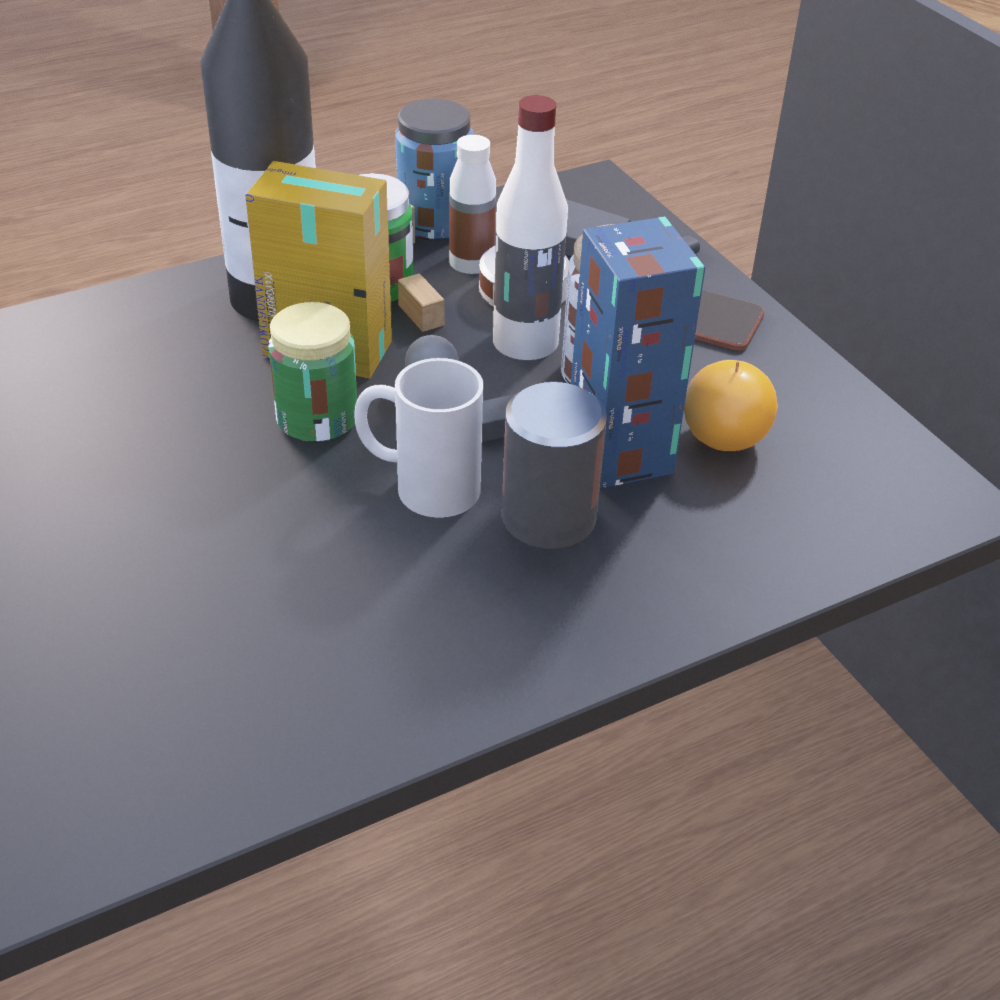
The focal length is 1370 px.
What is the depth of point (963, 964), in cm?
151.5
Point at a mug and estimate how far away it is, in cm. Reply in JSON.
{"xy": [432, 435], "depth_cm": 101.3}
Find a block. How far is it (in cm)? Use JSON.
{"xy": [421, 302], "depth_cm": 123.3}
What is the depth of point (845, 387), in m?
1.207
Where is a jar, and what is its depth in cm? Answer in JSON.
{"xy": [430, 160], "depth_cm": 130.0}
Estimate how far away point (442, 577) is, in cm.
102.0
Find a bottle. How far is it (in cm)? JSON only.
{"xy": [530, 240], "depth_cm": 114.0}
